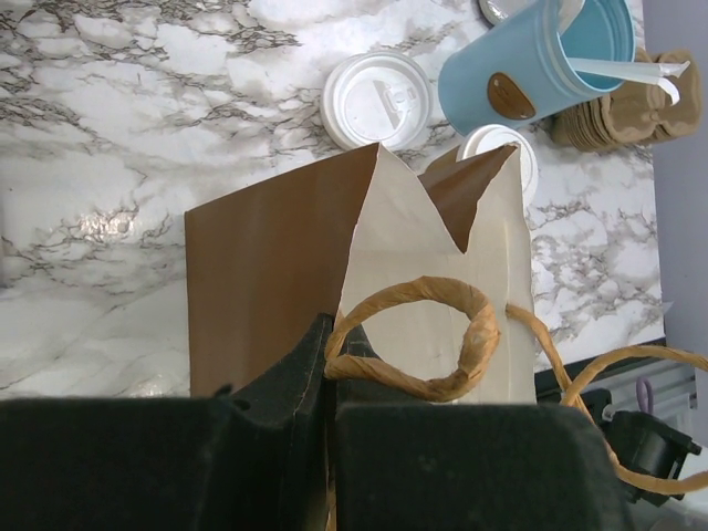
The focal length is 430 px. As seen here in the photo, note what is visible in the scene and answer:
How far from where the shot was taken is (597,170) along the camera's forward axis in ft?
1.97

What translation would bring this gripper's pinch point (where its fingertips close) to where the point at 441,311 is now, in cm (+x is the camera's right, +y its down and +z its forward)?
(4.1, -0.2, 2.6)

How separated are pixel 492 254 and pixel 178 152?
0.30 metres

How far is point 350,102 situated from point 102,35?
209 millimetres

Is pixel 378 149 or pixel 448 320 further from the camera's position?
pixel 448 320

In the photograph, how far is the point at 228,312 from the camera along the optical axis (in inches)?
10.22

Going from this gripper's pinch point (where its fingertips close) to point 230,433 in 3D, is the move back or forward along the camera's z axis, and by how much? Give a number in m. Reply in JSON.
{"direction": "back", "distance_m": 0.111}

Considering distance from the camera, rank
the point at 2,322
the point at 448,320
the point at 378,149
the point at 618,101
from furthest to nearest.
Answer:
the point at 618,101 → the point at 2,322 → the point at 448,320 → the point at 378,149

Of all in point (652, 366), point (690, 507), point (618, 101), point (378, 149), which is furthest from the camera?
point (652, 366)

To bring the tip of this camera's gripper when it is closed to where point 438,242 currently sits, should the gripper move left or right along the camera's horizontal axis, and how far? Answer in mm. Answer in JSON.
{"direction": "right", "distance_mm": 38}

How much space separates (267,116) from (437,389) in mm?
375

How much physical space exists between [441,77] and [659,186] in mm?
444

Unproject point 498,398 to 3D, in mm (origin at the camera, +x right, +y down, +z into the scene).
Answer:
(59, 54, 181)

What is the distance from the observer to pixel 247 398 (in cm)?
7.8

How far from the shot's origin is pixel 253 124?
396 mm

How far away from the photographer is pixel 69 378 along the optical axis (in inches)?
13.12

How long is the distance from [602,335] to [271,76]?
0.54 metres

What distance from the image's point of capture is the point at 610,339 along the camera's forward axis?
61.2 cm

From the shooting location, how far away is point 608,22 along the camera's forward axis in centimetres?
40.5

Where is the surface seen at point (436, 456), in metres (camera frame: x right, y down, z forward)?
(0.006, 0.013, 0.031)

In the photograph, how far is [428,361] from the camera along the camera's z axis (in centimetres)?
17.0

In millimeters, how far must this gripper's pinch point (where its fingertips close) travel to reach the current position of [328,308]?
8

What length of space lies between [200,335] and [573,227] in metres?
0.49

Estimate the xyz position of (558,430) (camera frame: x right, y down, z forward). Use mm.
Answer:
(15, 12, 32)

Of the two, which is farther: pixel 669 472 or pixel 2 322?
pixel 669 472

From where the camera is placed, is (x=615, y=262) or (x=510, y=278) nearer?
(x=510, y=278)

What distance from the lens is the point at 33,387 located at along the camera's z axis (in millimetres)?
323
